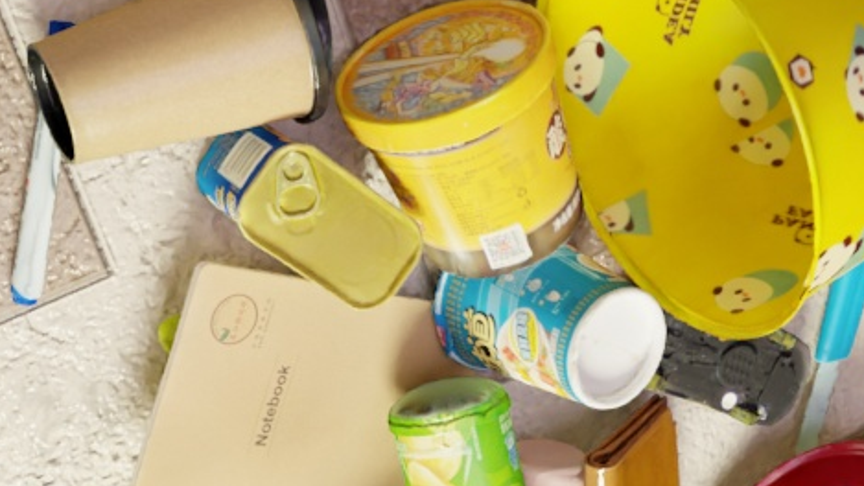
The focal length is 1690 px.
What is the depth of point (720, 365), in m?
1.055
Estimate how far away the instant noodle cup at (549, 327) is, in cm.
96.2
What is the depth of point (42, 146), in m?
0.841
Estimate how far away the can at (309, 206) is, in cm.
88.8
